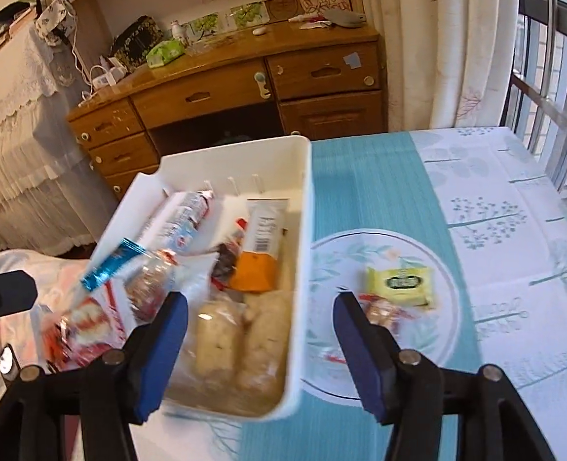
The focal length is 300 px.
How far from the camera would you say the yellow-green packet at (400, 286) is? No need to be exact. Reply in plain English.
Maybe 11 inches.
Give the range difference of the wooden desk at (240, 91) relative to the red-wrapped candy at (383, 313). No need to be exact. Reply in plain English.
Looks like 24 inches.
Which has the larger depth value, the spot at (48, 281) or the white bin at (304, 254)? Reply in plain English.
The spot at (48, 281) is more distant.
Please report the distance between the lens and the spot at (353, 352). No need to be exact. Reply in plain English.
Estimated at 4 inches.
Find the distance between the spot at (398, 325) and the camera. No need to be exact. Reply in plain English.
Maybe 11 inches.
Check which of the spot at (293, 107) and the spot at (79, 198) is farther from the camera. Reply in plain English.
I'd go with the spot at (79, 198).
